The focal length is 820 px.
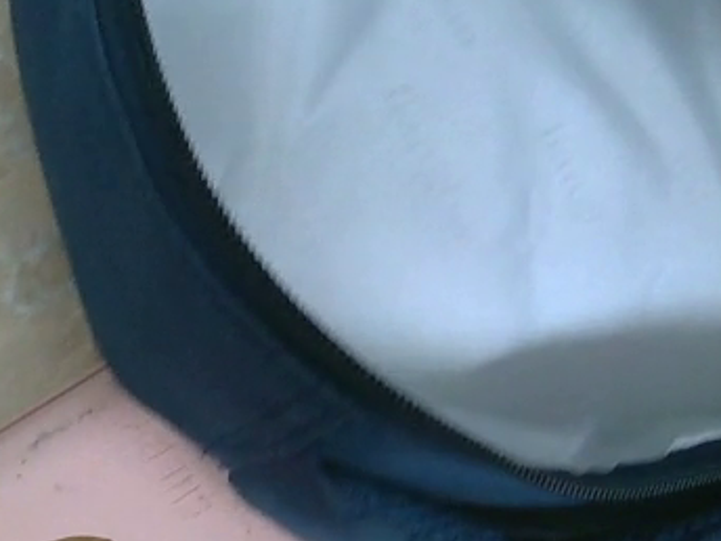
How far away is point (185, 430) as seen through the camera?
172 millimetres

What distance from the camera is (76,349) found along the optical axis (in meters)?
0.20

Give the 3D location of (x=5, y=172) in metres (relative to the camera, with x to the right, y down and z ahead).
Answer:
(-0.085, -0.023, 0.201)

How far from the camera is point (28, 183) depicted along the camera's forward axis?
203mm

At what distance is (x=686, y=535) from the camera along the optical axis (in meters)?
0.17

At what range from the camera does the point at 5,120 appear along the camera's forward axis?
203 millimetres

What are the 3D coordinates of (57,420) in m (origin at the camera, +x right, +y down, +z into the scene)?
(-0.062, 0.031, 0.173)

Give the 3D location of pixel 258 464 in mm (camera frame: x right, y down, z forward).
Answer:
(-19, 37, 159)

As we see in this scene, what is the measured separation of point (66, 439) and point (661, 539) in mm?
127

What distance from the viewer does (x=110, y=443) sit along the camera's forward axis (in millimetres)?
175

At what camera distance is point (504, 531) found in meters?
0.16

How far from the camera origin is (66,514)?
169mm

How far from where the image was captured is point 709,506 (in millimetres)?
176
